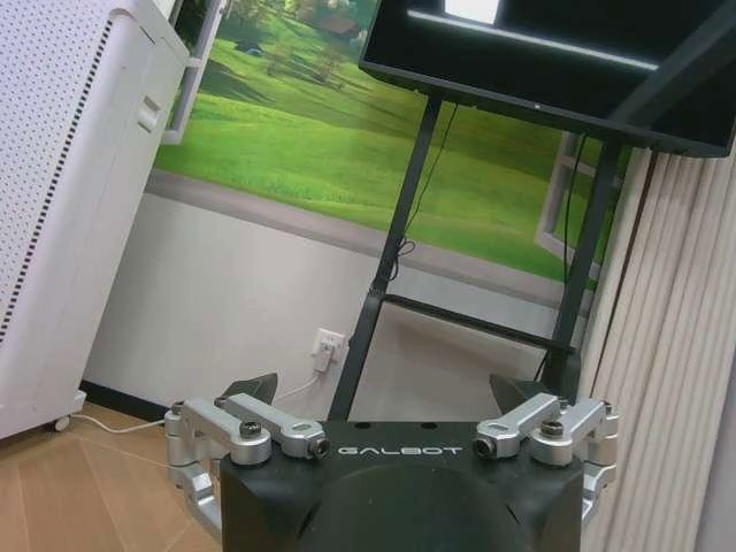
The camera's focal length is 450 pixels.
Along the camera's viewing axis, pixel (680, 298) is 1200 mm out.
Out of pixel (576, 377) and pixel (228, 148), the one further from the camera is pixel (228, 148).
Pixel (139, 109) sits 1058 mm from the camera.
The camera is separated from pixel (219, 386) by 1395 mm.
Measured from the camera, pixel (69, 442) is 1122 mm away.
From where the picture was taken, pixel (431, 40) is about 1177 mm away.
